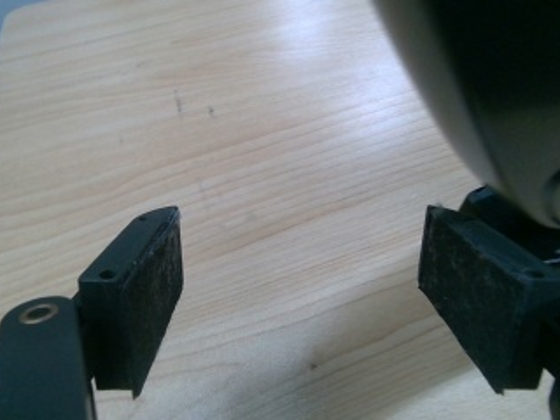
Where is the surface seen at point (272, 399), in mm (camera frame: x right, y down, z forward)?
(-3, 71, 142)

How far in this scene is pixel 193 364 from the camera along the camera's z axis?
0.499 ft

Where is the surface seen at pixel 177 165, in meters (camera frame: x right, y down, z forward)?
(-0.063, -0.027, 0.231)

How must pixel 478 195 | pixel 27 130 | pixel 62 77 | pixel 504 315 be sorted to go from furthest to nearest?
pixel 62 77
pixel 27 130
pixel 478 195
pixel 504 315

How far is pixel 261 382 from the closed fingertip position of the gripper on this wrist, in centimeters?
6.9

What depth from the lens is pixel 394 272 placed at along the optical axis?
0.174m

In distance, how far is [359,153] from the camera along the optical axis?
8.96 inches

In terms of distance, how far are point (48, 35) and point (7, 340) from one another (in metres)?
0.406

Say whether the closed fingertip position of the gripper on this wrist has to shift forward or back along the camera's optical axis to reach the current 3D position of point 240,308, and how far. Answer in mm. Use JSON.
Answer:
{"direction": "forward", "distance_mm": 53}

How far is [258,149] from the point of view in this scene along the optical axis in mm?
235

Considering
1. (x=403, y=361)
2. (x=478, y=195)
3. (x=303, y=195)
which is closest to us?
(x=403, y=361)

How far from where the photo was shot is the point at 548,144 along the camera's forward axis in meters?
0.097

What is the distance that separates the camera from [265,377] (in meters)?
0.148

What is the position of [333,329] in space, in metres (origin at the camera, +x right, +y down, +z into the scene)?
(0.022, 0.050, 0.159)

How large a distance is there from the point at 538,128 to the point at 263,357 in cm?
12.0

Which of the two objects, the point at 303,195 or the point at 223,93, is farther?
the point at 223,93

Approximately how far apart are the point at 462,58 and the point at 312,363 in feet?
0.392

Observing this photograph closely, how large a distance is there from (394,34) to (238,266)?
4.87 inches

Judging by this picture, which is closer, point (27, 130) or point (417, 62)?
point (417, 62)

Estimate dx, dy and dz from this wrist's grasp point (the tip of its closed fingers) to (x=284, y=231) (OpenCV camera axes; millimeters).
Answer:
(-3, 4, 79)

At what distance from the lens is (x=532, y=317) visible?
0.071 meters

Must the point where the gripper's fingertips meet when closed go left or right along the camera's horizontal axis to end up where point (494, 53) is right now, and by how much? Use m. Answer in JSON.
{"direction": "right", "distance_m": 0.037}

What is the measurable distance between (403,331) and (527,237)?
0.066m

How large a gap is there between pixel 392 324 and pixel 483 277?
86mm

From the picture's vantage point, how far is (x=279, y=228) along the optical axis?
0.638 ft

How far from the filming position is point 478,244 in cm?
8.3

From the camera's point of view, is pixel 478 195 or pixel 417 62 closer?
pixel 417 62
